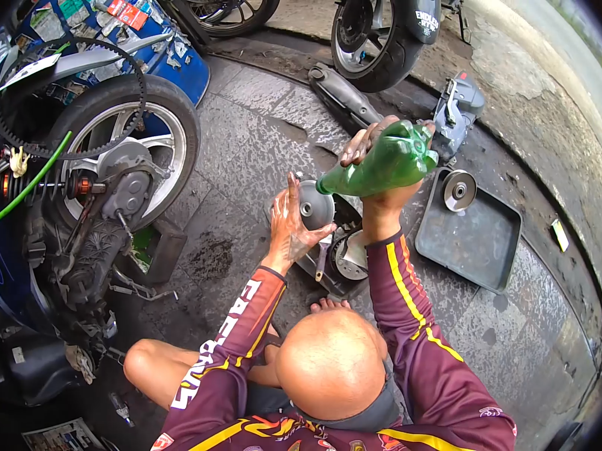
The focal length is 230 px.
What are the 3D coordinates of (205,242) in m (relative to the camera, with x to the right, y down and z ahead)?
(-0.314, 0.056, 0.719)

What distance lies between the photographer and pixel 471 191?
52.9 cm

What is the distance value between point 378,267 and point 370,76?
1.791 feet

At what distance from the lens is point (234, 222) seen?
2.329 ft

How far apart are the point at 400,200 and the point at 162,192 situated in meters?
0.654

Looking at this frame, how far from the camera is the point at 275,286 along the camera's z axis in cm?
39.8

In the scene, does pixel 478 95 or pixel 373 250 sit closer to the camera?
pixel 373 250

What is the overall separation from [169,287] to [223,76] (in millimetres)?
893

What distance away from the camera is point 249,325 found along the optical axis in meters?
0.360

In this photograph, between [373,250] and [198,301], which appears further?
[198,301]

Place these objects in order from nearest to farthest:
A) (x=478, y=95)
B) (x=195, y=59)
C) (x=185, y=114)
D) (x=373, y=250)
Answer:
(x=373, y=250) → (x=185, y=114) → (x=478, y=95) → (x=195, y=59)

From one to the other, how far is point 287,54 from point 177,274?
99.7 cm

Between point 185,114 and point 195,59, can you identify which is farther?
point 195,59

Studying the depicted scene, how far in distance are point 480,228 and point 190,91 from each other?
1149mm

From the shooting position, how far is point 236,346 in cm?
33.6

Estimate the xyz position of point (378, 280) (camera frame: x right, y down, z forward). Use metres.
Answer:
(0.103, 0.073, 0.289)

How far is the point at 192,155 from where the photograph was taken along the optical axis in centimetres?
59.3

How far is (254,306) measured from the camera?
1.235 feet

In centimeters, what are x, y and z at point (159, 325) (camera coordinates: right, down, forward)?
(-55.4, 39.2, 72.2)

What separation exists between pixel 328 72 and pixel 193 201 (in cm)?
63.4

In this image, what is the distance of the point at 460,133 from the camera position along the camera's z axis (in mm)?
537

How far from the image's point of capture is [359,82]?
1.930 ft

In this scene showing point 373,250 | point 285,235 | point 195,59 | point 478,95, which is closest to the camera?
point 373,250
